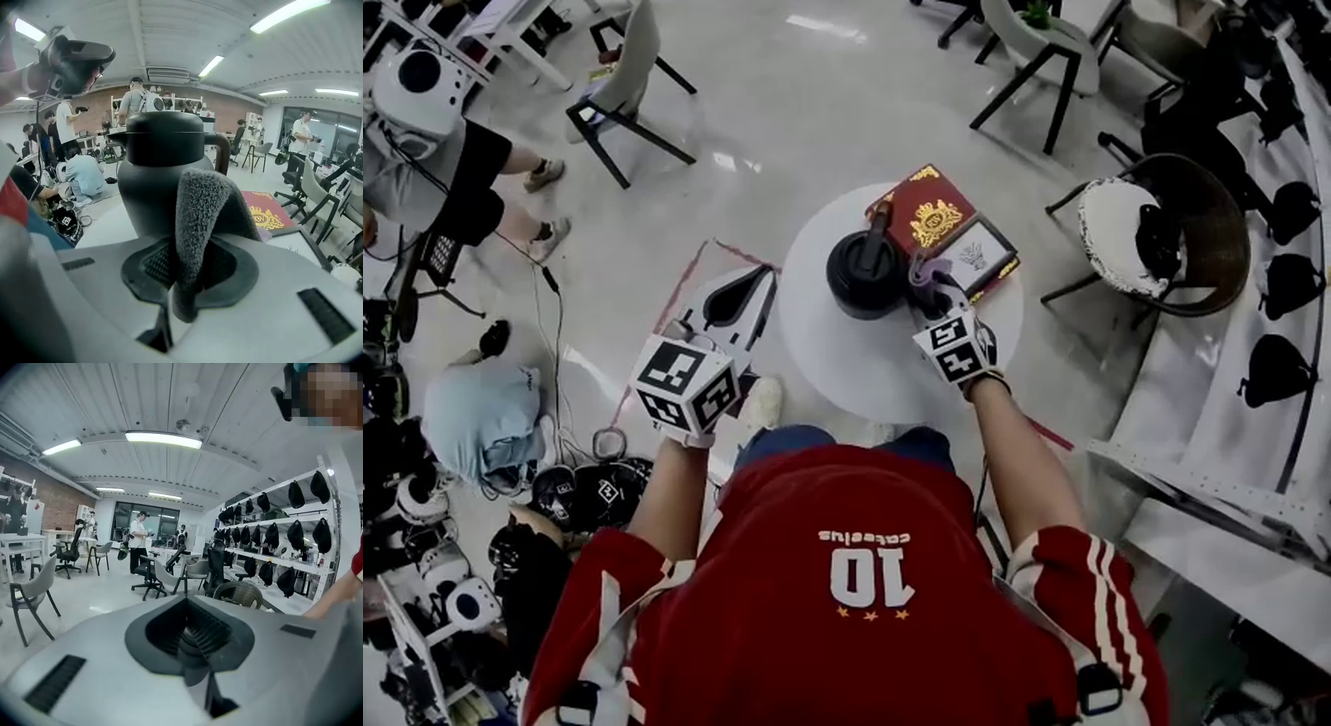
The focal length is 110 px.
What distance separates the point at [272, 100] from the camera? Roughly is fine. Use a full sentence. The distance between the lens and the point at [272, 100] is 3.3 m.
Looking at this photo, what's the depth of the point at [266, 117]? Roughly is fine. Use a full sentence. The point at [266, 117] appears at a camera distance of 3.9 m.
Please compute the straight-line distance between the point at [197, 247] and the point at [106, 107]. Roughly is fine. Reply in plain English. Straight-line distance, the point at [197, 247] to the point at [106, 107]: 5.1 m.
